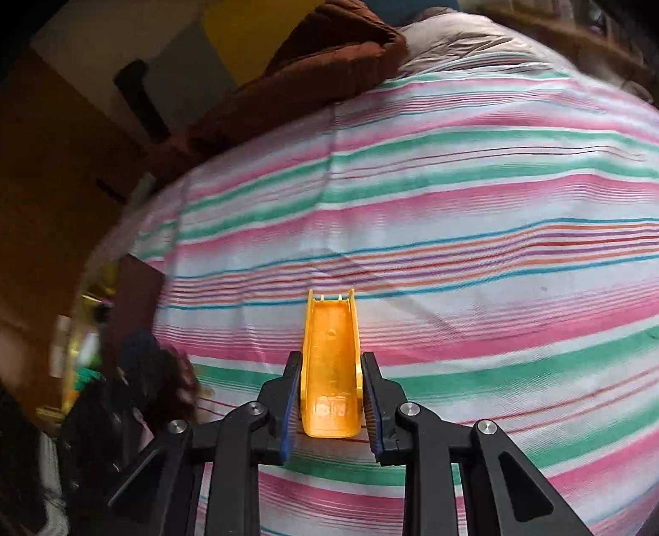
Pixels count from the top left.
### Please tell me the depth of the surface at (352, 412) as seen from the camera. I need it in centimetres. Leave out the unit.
9.8

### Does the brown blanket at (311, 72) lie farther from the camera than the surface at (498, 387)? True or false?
True

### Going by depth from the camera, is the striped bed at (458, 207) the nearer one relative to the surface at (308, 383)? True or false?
False

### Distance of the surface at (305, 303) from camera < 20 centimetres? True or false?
True

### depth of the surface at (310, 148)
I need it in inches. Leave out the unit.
9.5

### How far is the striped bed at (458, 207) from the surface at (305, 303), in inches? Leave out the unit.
4.5

